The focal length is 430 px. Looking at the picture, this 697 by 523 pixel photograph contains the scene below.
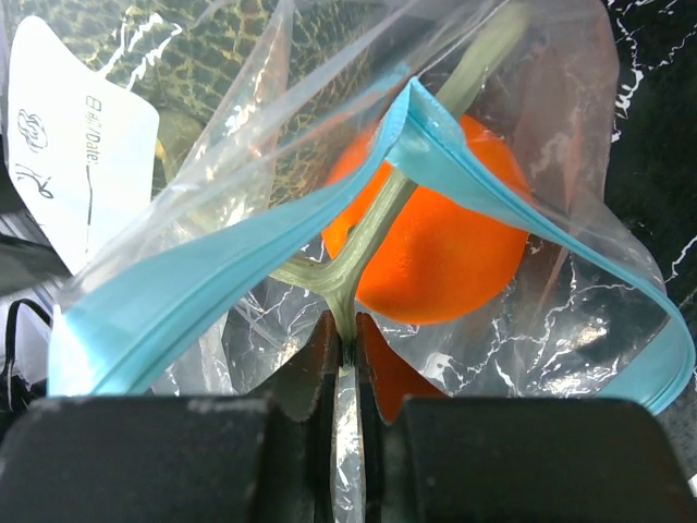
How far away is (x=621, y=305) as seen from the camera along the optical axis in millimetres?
153

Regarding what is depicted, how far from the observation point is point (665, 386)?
0.148 metres

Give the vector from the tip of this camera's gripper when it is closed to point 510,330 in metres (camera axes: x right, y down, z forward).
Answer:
(0.068, 0.008, 0.031)

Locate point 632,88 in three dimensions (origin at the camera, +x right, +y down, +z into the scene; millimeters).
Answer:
(90, -57, 136)

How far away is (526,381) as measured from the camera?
0.181 meters

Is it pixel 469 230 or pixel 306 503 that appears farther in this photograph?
pixel 469 230

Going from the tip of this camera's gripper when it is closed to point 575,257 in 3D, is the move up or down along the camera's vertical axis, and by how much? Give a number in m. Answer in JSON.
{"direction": "up", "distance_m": 0.023}

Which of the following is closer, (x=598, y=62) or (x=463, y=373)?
(x=598, y=62)

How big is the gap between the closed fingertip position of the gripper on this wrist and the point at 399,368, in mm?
57

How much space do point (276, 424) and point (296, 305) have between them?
0.699ft

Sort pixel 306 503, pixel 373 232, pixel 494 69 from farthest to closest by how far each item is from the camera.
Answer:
pixel 494 69, pixel 373 232, pixel 306 503

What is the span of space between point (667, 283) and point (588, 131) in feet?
0.191

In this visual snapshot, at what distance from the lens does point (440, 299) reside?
152 millimetres

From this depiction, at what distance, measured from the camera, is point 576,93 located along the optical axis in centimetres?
14.6

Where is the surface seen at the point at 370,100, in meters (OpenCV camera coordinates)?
(0.008, -0.073, 0.187)

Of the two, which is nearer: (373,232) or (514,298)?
(373,232)

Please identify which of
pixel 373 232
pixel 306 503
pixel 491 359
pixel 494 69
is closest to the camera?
pixel 306 503

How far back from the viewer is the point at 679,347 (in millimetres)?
143

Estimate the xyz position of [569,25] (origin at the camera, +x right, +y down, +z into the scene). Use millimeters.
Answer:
(73, -81, 142)

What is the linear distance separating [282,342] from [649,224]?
0.203m

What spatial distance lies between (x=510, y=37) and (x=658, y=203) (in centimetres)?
7.7

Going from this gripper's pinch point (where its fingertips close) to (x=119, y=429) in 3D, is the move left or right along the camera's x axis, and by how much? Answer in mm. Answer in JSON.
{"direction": "left", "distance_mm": 16}

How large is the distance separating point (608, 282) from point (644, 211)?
2.7cm

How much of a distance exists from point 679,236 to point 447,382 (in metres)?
0.112

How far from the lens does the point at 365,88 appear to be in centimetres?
19.1

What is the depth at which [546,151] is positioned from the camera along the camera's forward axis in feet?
0.510

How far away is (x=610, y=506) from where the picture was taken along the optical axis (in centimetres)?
2.9
